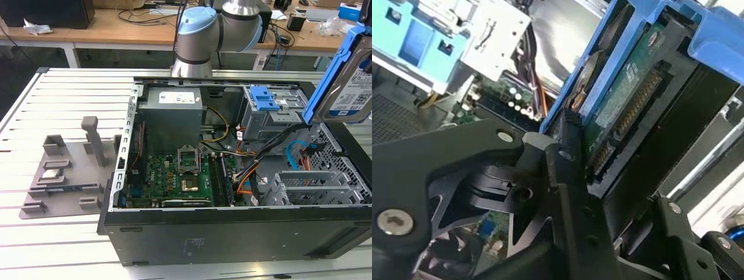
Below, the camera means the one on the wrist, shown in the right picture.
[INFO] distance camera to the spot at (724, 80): 4.1 in
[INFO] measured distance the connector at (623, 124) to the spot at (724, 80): 1.3 in
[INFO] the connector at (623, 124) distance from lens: 4.6 in
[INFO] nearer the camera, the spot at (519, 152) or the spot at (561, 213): the spot at (561, 213)
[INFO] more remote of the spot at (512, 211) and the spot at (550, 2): the spot at (550, 2)
